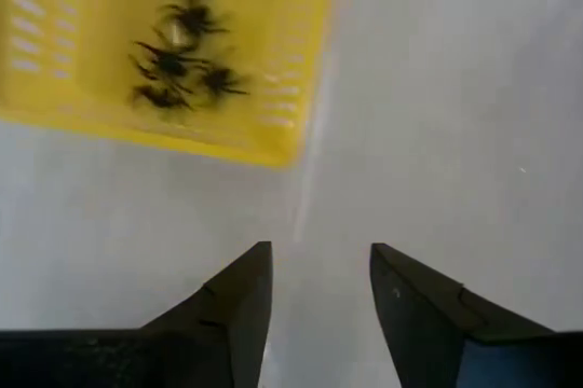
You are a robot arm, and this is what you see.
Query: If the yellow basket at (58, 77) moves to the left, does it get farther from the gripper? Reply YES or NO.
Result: YES.
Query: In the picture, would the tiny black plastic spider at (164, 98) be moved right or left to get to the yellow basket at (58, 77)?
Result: Left.
